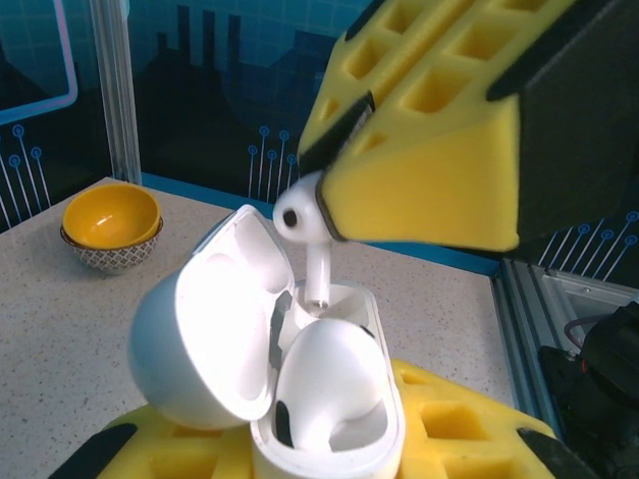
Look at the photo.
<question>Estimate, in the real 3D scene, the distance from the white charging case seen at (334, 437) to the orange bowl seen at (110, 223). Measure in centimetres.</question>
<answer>55.6 centimetres</answer>
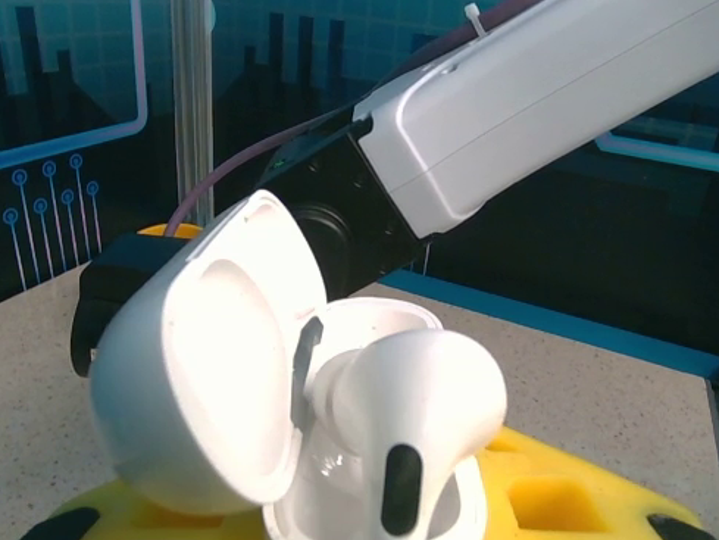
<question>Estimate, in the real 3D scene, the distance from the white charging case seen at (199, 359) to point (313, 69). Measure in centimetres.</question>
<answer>71.7 centimetres</answer>
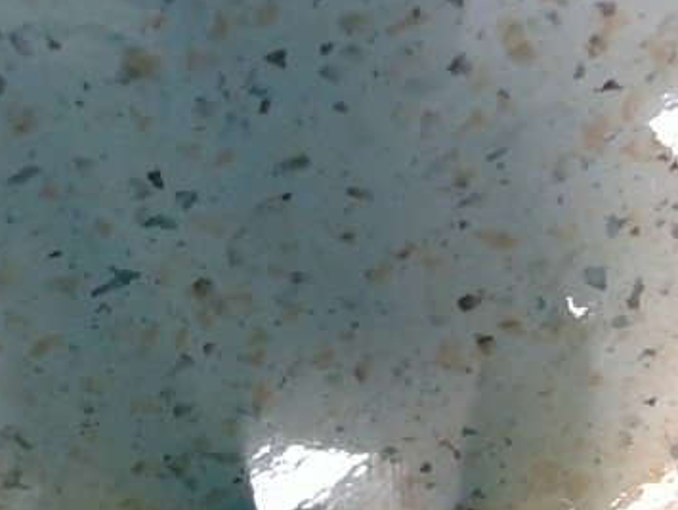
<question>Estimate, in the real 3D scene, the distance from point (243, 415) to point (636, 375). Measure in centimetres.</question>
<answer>4.6 centimetres</answer>
